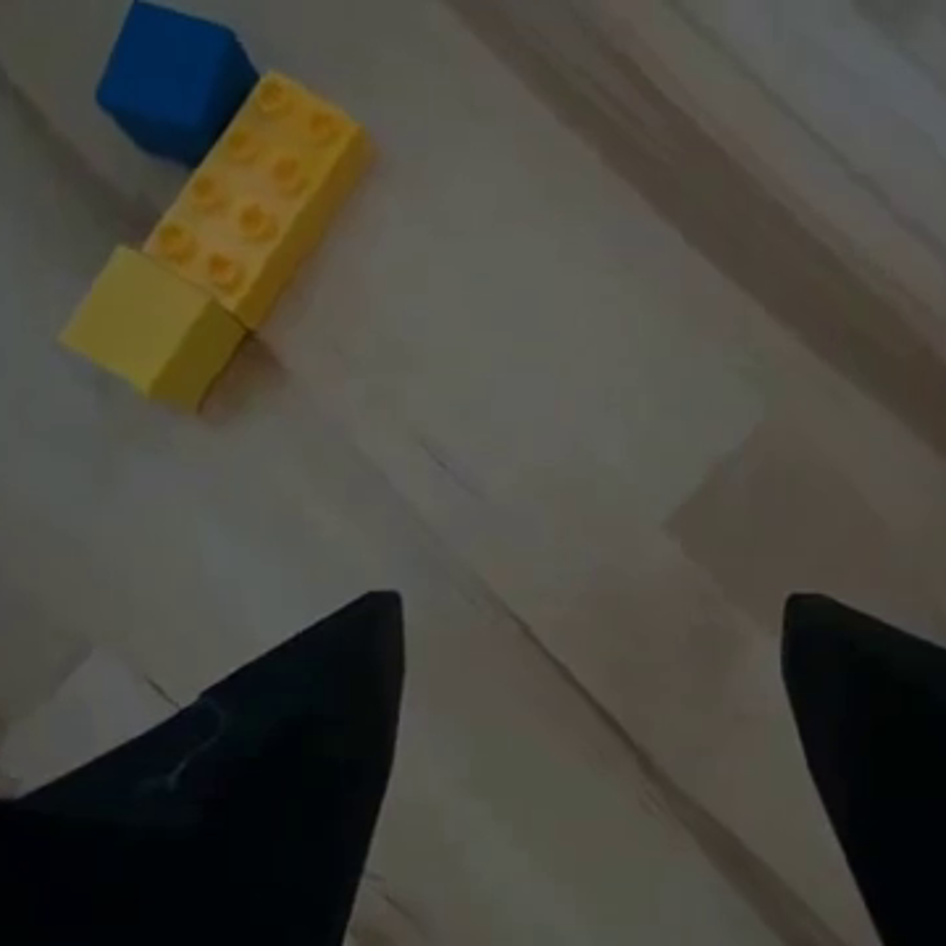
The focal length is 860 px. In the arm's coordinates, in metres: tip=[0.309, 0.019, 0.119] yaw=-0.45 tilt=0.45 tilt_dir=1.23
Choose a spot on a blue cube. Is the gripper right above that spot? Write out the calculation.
Blue cube: pixel (177, 82)
Going straight down, the gripper lands at: (584, 586)
Offset right in the picture ≈ -0.107 m
Offset up in the picture ≈ 0.134 m
Picture right, in the arm's axes = (cos(yaw), sin(yaw)) = (cos(-0.45), sin(-0.45)) = (0.900, -0.435)
Picture up, in the arm's axes = (-sin(yaw), cos(yaw)) = (0.435, 0.900)
Move = offset right * picture right + offset up * picture up = -0.107 * (0.900, -0.435) + 0.134 * (0.435, 0.900) = (-0.038, 0.167) m
New position = tip + move = (0.309, 0.019) + (-0.038, 0.167) = (0.271, 0.186) m
Distance to move = sqrt((-0.038)^2 + 0.167^2) = 0.171 m
Lined up (within 0.02 m)? 0.171 >= 0.02, so no
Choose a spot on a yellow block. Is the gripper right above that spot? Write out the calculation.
Yellow block: pixel (235, 237)
Going straight down, the gripper lands at: (584, 586)
Offset right in the picture ≈ -0.094 m
Offset up in the picture ≈ 0.095 m
Picture right, in the arm's axes = (cos(yaw), sin(yaw)) = (cos(-0.45), sin(-0.45)) = (0.900, -0.435)
Picture up, in the arm's axes = (-sin(yaw), cos(yaw)) = (0.435, 0.900)
Move = offset right * picture right + offset up * picture up = -0.094 * (0.900, -0.435) + 0.095 * (0.435, 0.900) = (-0.043, 0.126) m
New position = tip + move = (0.309, 0.019) + (-0.043, 0.126) = (0.266, 0.145) m
Distance to move = sqrt((-0.043)^2 + 0.126^2) = 0.133 m
Lined up (within 0.02 m)? 0.133 >= 0.02, so no
